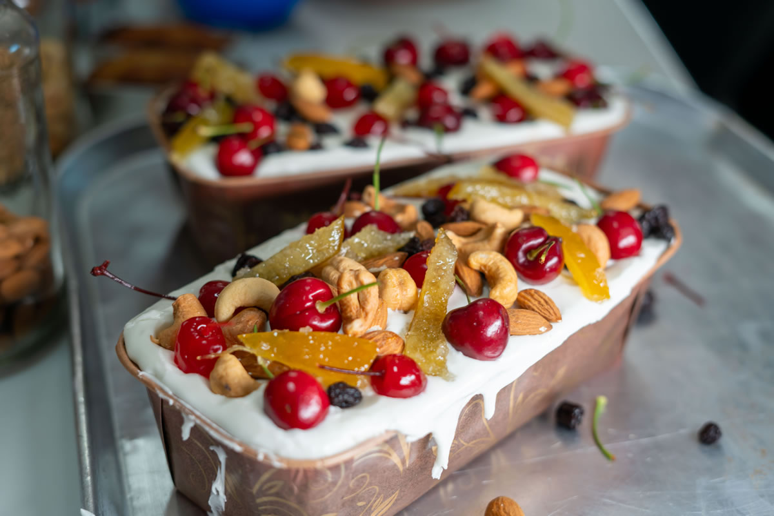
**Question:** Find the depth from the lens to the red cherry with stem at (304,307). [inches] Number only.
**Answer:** 15

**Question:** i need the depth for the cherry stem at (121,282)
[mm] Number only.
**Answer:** 389

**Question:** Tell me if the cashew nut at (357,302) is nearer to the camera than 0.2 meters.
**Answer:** No

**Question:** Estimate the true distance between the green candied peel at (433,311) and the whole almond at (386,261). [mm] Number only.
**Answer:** 31

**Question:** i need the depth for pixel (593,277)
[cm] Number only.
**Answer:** 42

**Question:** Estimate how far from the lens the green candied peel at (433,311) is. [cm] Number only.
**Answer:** 39

